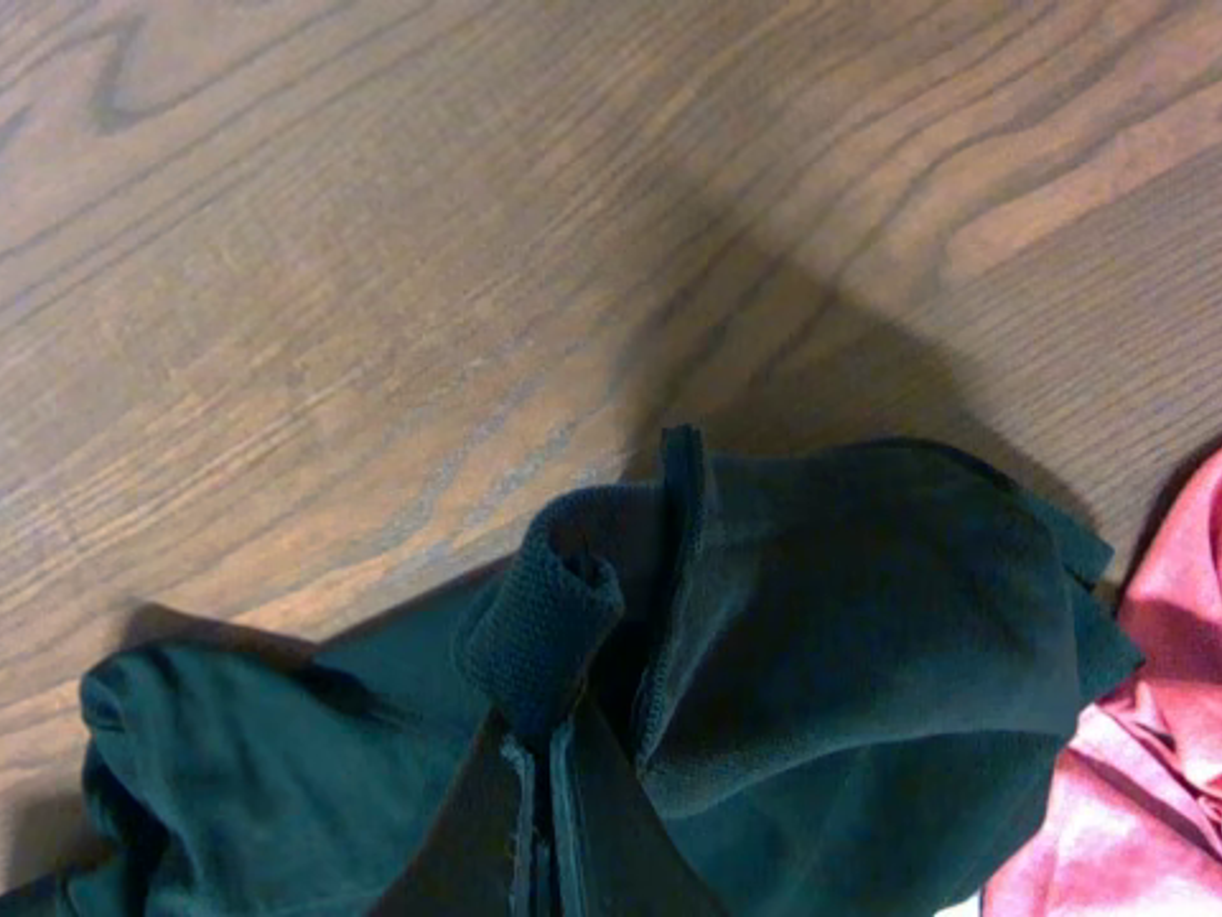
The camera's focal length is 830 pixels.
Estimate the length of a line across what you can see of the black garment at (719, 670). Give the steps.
True size ~ 42.0 cm
Opposite edges: (89, 674), (1130, 669)
Size in the image = sqrt((1130 - 89)**2 + (674 - 669)**2) = 1041 px
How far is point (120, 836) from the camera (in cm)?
38.1
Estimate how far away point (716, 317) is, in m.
0.320
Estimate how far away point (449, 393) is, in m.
0.348
